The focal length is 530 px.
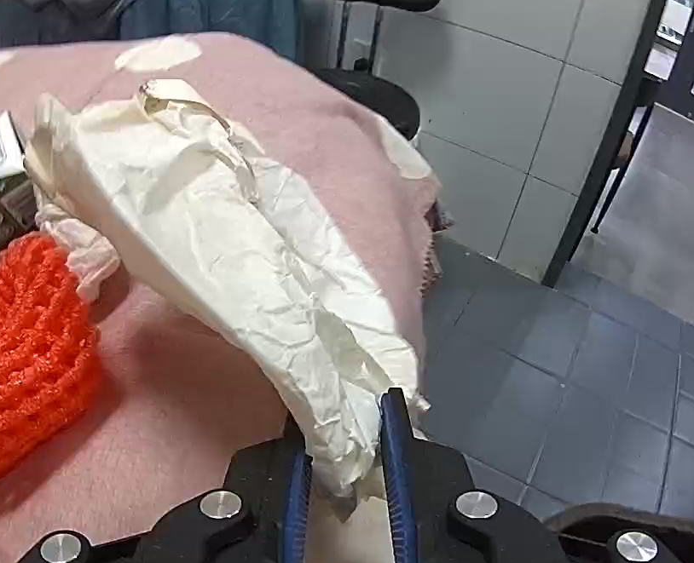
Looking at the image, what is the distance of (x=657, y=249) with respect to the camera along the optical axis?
1.830 m

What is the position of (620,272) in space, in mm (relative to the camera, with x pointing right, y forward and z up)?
(966, 1680, 32)

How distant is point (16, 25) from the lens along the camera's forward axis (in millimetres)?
664

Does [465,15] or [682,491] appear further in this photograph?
[465,15]

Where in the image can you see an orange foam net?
(6, 374)

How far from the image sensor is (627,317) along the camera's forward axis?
50.75 inches

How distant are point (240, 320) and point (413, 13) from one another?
3.969 ft

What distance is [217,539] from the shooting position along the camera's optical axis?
7.0cm

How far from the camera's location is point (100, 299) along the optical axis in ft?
0.599

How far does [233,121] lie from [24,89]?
0.201 metres

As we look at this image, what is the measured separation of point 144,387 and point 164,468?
0.031m

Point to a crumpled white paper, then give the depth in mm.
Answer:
(245,238), 108 mm

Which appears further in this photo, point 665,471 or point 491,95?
point 491,95

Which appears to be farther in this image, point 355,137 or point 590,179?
point 590,179

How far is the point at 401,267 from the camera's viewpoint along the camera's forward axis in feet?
0.804

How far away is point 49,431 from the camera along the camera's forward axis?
0.446 feet

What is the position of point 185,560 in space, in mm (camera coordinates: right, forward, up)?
(-23, 63, -39)

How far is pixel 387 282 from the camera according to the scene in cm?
22.7

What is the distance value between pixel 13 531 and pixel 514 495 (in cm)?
93.1
